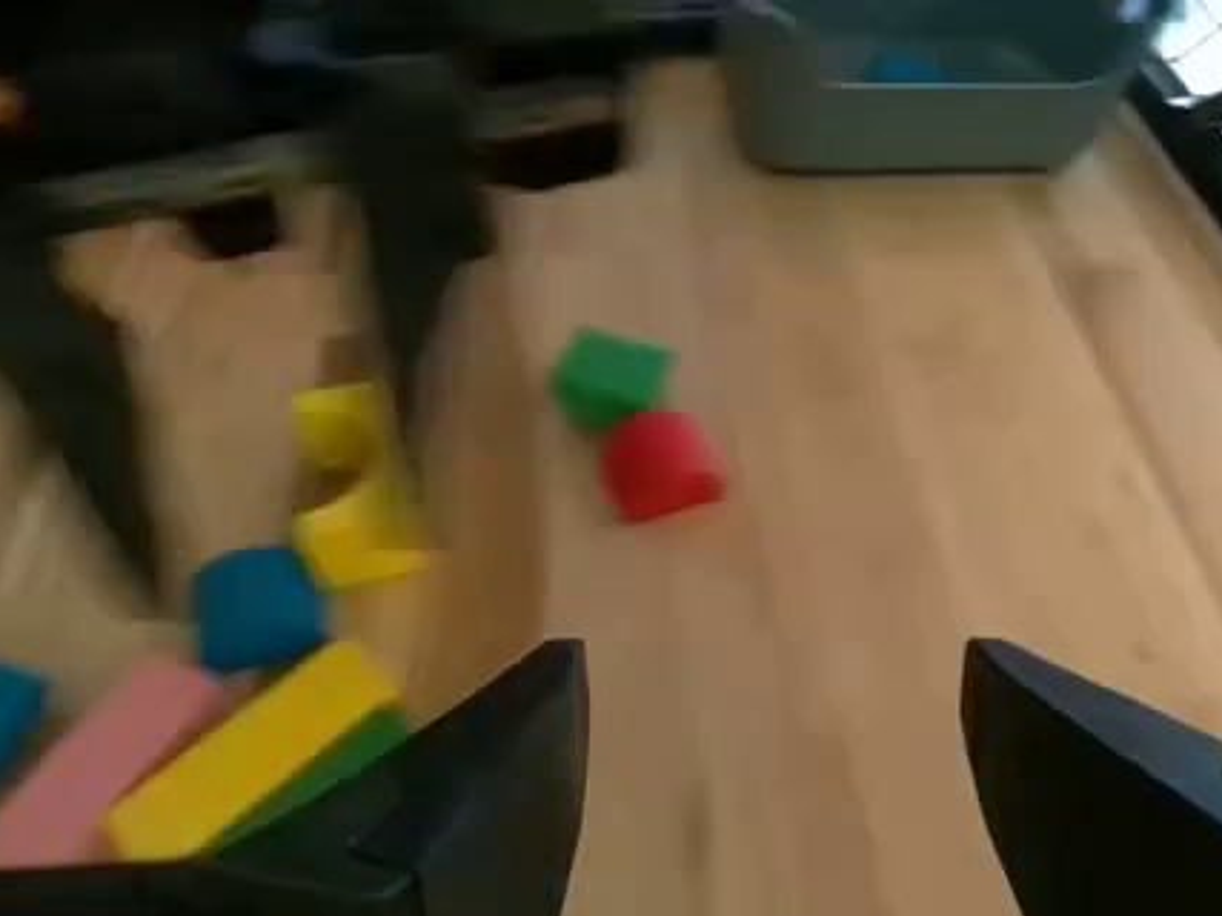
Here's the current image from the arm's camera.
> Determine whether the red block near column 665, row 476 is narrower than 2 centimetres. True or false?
false
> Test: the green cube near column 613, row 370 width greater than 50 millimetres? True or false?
false
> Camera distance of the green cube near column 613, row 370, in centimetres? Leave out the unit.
33.2
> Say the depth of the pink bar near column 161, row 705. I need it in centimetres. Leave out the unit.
25.6
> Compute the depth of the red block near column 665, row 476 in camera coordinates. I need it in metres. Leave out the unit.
0.309
